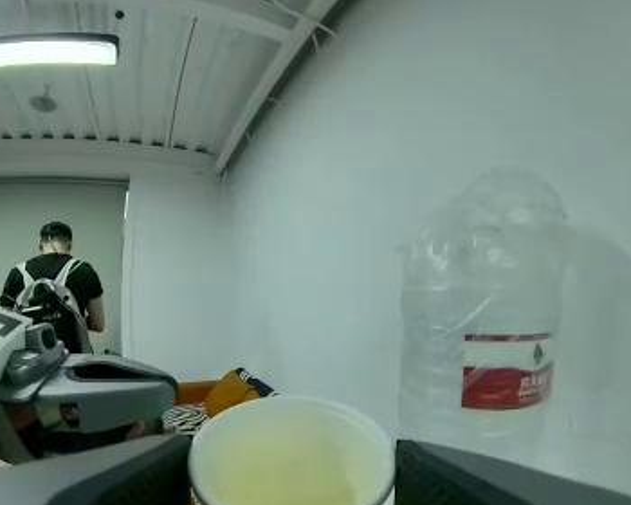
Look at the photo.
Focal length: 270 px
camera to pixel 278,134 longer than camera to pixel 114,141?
Nope
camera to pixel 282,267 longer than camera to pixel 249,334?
Nope
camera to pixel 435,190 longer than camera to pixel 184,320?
Nope
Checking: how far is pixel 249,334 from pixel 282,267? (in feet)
2.4
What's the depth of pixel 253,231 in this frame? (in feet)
7.2
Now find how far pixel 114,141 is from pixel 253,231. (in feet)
6.6
